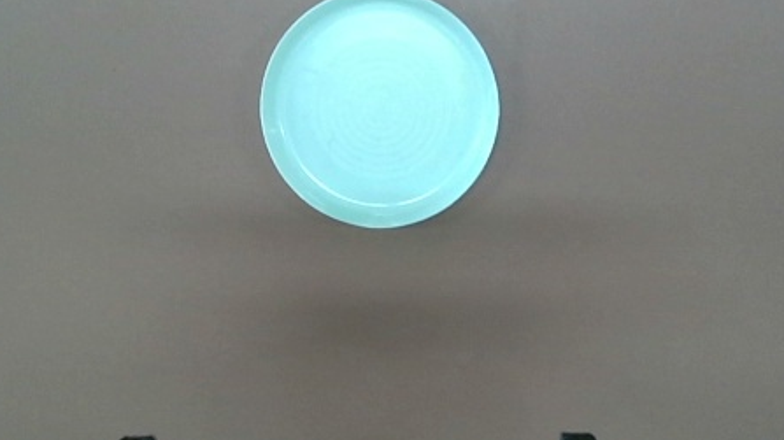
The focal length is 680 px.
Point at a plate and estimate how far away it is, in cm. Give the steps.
Position in the image: (379, 97)
Edge pixels: (295, 24), (463, 192)
Span in the image = √((463 − 295)² + (192 − 24)²) = 238 px
Actual span ≈ 18.5 cm
Distance from the camera = focal length × actual span ÷ span in the image = 680 × 18.5 ÷ 238 = 52.9 cm
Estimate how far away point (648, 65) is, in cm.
52.4
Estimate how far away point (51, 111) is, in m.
0.548
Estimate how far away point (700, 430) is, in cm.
58.1
